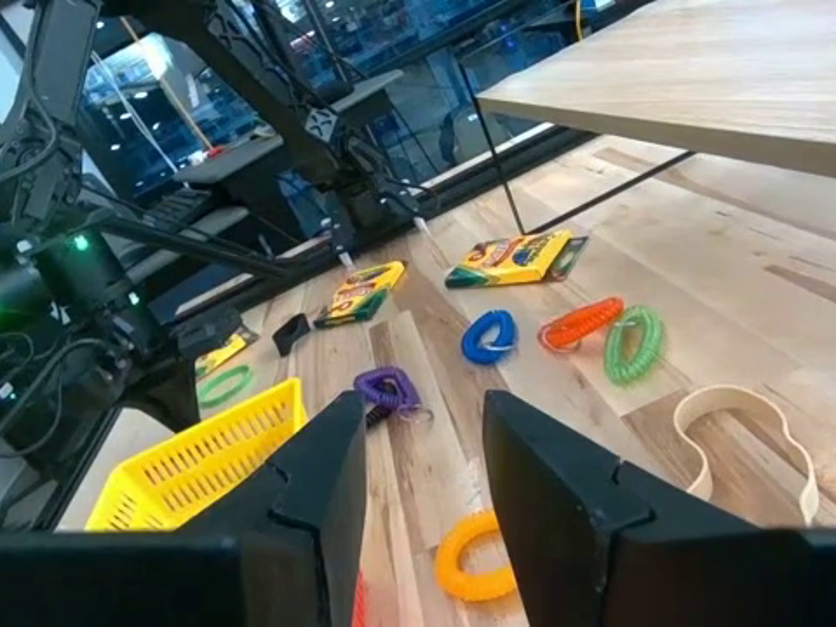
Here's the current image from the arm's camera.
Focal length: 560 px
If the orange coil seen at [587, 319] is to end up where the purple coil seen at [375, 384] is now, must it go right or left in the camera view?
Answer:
left
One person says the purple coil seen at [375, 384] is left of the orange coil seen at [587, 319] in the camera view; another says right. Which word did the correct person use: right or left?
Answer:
left
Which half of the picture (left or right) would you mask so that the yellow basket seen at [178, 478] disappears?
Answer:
left
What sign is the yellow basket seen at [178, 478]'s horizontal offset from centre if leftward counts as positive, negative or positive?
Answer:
positive
